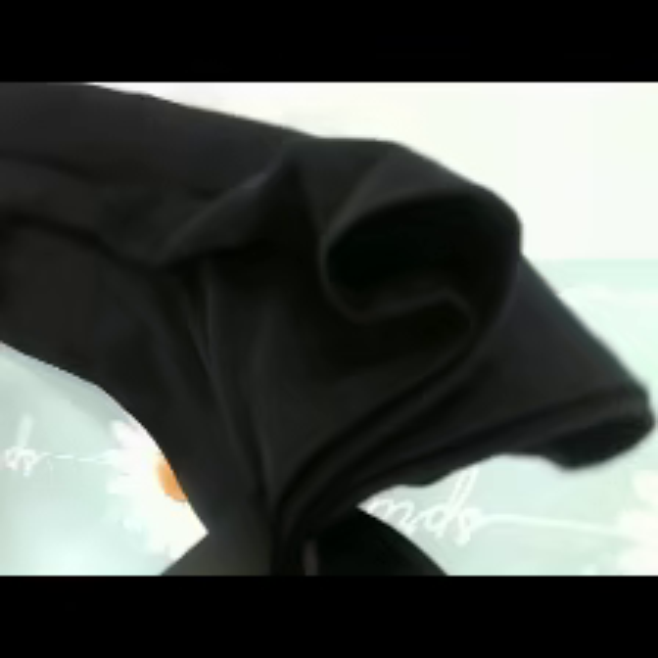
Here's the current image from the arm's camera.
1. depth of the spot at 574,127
Roughly 0.325 m.
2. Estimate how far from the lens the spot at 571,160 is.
Close to 0.326 m.
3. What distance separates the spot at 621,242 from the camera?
0.321 m.
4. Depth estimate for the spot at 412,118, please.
Close to 0.357 m.
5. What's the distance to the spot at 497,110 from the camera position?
The camera is 0.339 m from the spot at 497,110.
